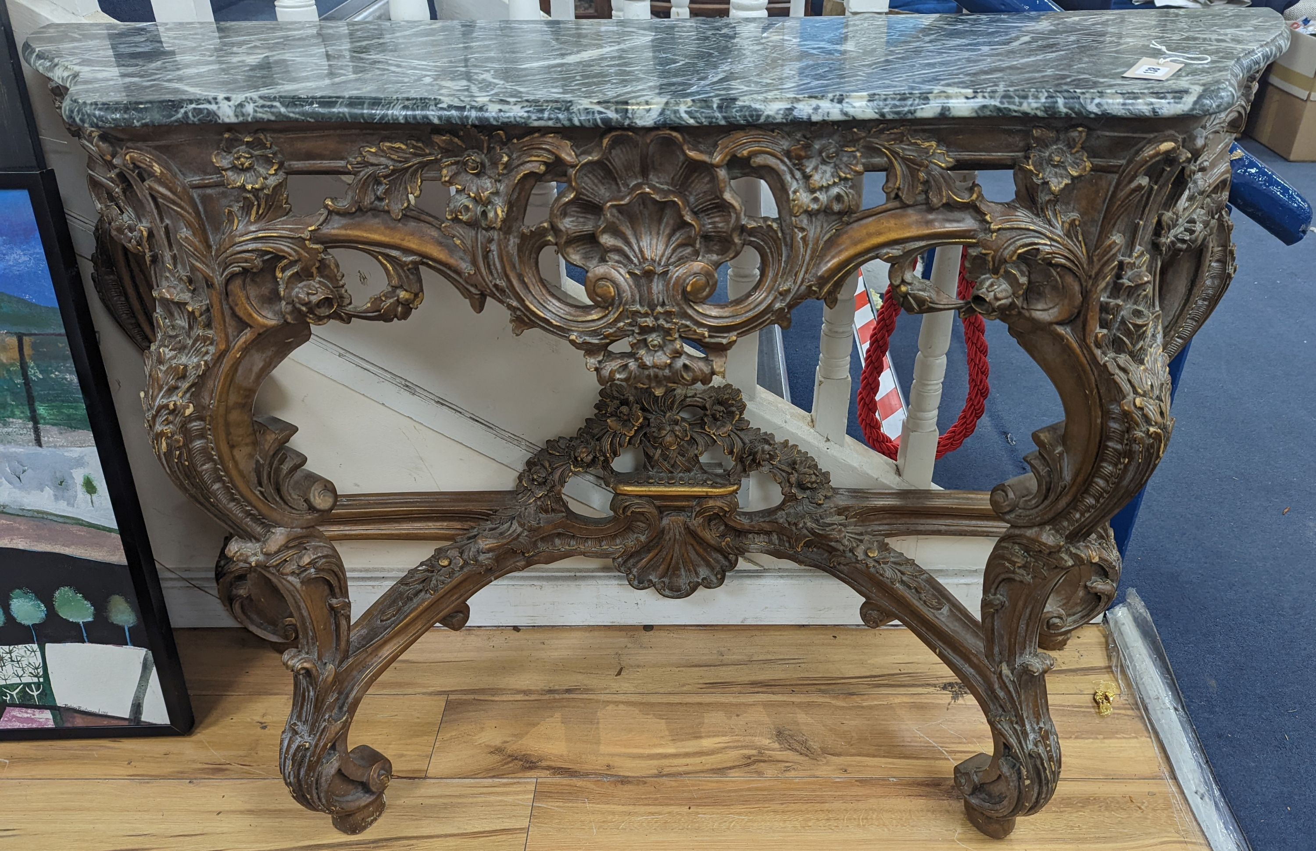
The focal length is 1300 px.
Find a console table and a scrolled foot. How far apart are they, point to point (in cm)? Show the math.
Console table: at (650, 295), depth ≈ 132.6 cm
Scrolled foot: at (991, 793), depth ≈ 167.6 cm
Difference across the image ≈ 74.8 cm
Depth difference = 167.6 - 132.6 = 35.0 cm
Distance = √(difference across the image² + depth difference²) = √(74.8² + 35.0²) = 82.6 cm
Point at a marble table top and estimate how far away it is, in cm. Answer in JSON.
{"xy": [649, 73], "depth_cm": 132.8}
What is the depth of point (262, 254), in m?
1.35
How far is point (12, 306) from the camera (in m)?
1.65
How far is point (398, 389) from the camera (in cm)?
187.4
